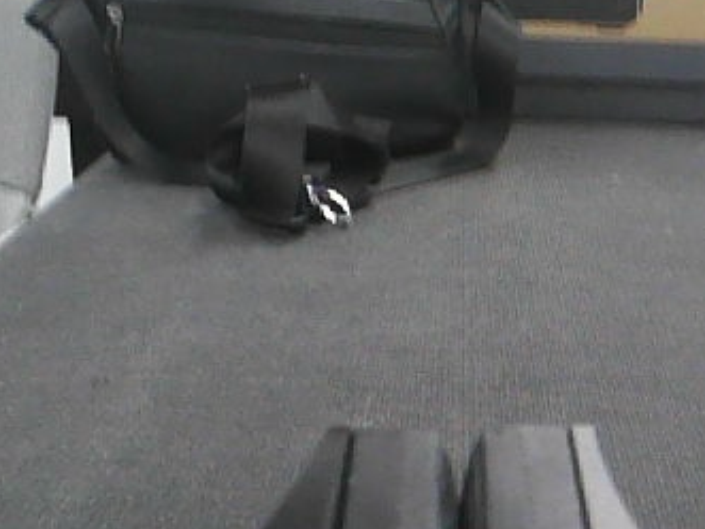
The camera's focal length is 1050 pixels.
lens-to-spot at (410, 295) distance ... 57.7 centimetres
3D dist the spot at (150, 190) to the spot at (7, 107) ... 49.7 centimetres
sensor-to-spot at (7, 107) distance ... 117.6 centimetres
